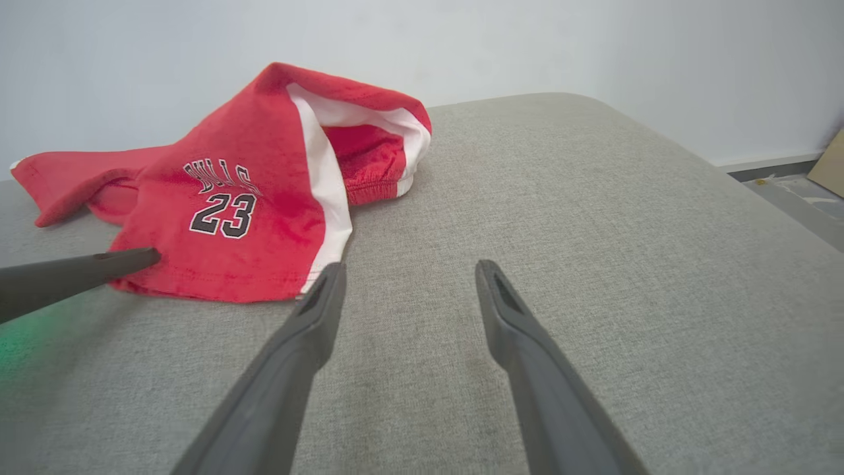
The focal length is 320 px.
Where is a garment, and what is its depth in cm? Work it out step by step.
Pixel: (235, 196)
Endpoints: (112, 245), (429, 124)
Apparent size = √((429 − 112)² + (245 − 124)²) = 339 px
Physical size ≈ 22.4 cm
Distance = focal length × physical size / apparent size = 320 × 22.4 / 339 = 21.1 cm
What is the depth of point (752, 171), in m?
0.72
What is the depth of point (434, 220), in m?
0.23
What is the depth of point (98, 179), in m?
0.24
